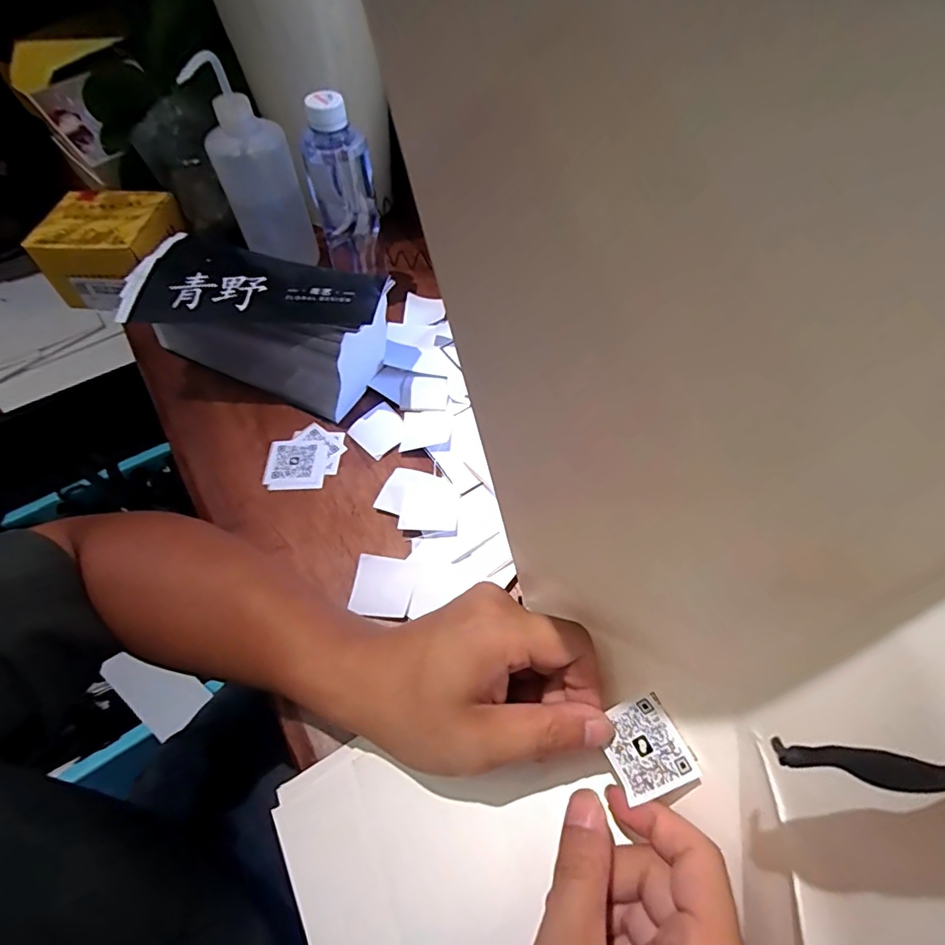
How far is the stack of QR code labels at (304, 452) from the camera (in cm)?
44.3
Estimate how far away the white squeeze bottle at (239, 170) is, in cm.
48.1
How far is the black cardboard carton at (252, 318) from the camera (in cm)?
45.7
